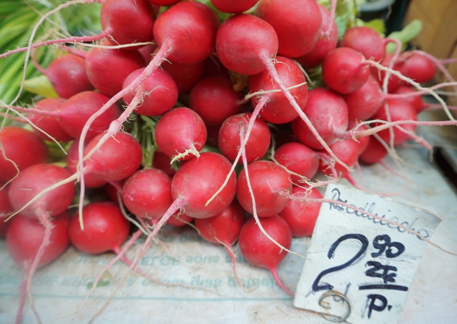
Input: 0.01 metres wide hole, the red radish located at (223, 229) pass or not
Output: No
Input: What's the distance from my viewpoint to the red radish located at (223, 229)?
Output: 8.3 inches
